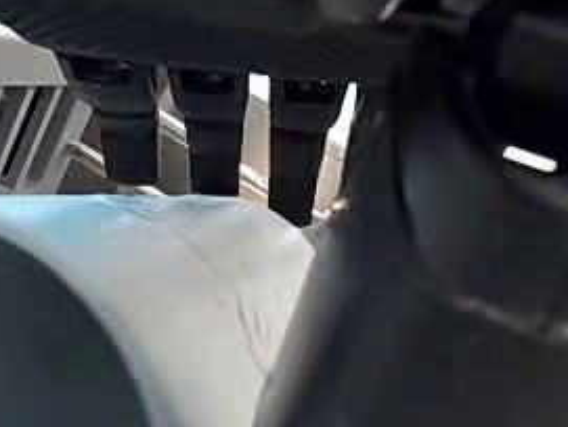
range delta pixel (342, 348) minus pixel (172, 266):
-39 millimetres.
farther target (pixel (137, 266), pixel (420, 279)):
Pixel (137, 266).
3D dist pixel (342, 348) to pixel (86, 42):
50 millimetres.
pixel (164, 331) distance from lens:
78 millimetres.
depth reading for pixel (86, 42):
79 millimetres.
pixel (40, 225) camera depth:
80 millimetres.
